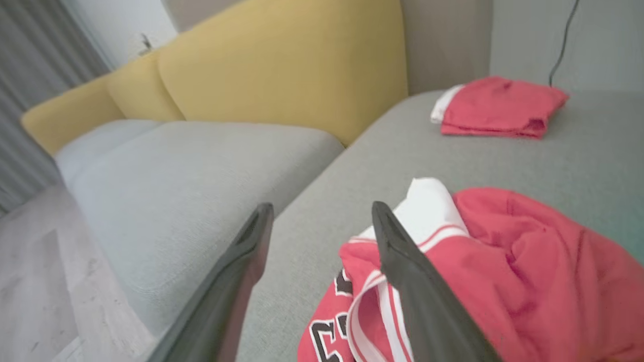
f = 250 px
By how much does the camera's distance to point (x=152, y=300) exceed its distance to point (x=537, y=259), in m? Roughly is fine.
0.22 m
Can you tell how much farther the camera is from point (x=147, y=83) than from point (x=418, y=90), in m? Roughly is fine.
0.52 m
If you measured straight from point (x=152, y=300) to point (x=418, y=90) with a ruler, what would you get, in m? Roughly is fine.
0.86 m
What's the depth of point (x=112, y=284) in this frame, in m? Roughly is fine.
0.91 m
